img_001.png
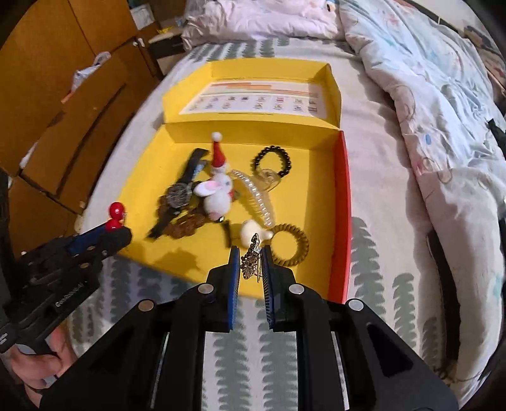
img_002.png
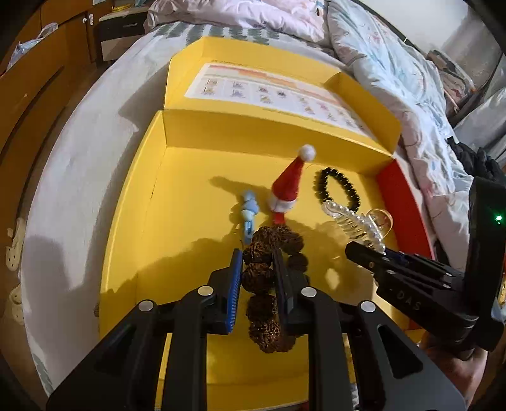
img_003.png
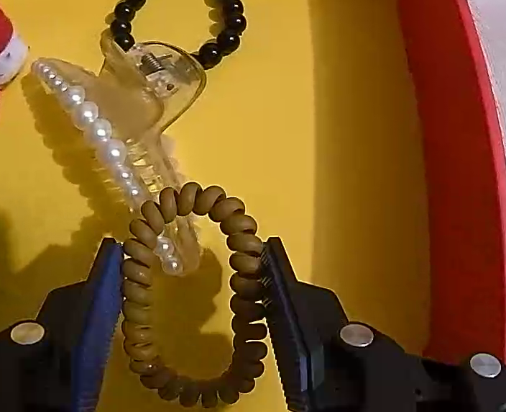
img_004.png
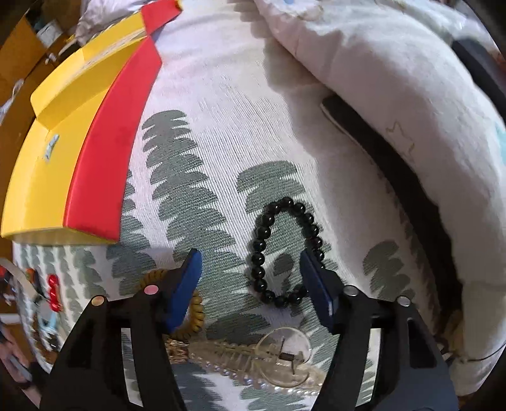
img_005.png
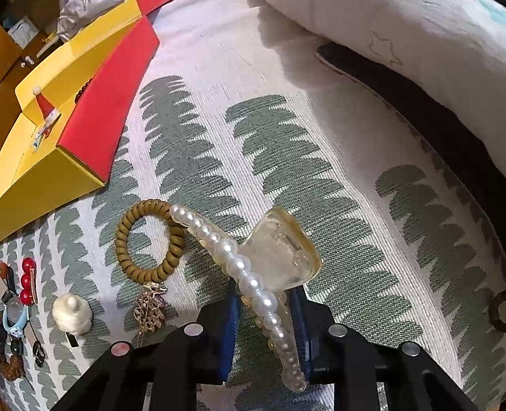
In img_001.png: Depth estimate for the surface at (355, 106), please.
345 mm
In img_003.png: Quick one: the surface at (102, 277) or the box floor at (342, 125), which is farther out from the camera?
The box floor at (342, 125)
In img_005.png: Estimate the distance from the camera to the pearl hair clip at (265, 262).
97 mm
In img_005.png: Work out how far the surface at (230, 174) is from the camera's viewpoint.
159 mm
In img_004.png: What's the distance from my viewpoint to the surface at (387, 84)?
90 mm
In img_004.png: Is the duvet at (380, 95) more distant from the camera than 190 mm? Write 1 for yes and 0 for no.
0
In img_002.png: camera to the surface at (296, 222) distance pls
199 mm
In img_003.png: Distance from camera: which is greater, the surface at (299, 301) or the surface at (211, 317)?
The surface at (211, 317)
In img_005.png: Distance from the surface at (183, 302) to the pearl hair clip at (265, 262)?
68 mm
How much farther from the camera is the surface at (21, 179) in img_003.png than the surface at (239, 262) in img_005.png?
71 mm
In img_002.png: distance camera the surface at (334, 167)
255 mm
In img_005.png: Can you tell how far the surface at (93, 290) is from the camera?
153 mm
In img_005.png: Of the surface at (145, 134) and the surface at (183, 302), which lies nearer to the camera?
The surface at (183, 302)
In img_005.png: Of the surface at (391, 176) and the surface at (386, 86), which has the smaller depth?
The surface at (391, 176)
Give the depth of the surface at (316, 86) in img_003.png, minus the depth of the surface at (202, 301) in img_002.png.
102 mm
